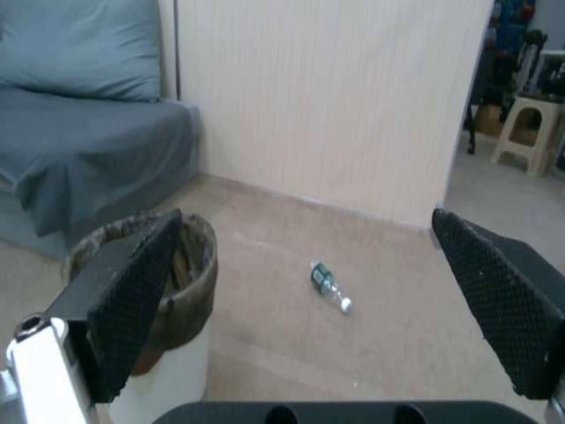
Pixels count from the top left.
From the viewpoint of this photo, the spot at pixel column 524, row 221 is 1517 mm away.
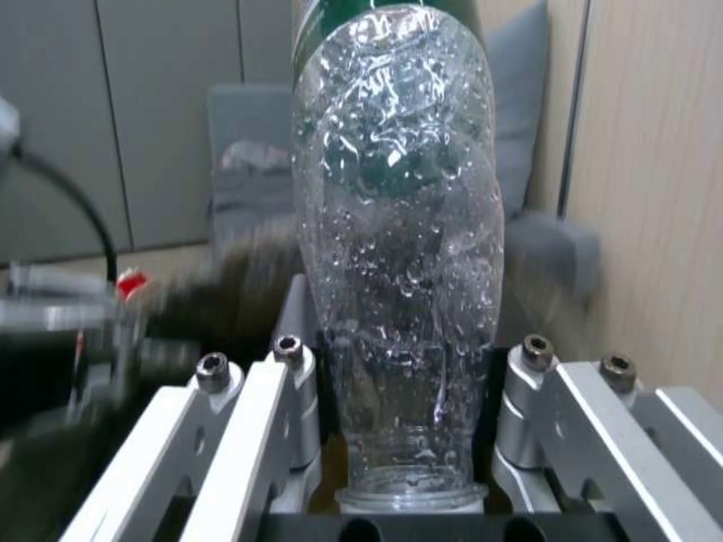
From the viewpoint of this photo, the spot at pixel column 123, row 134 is 1562 mm away.
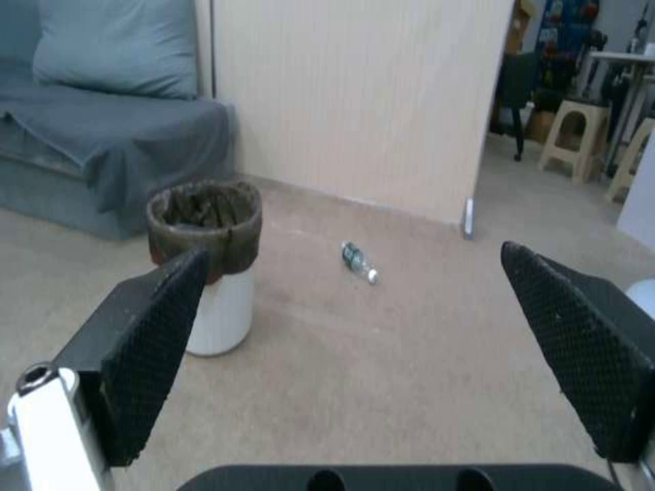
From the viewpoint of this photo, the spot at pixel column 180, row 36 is 1571 mm away.
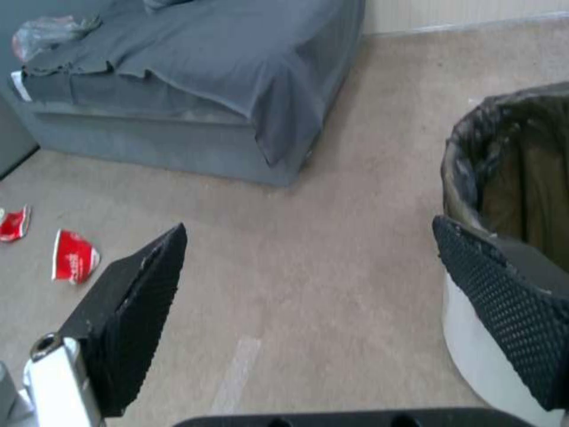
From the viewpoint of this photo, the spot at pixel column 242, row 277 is 648 mm away.
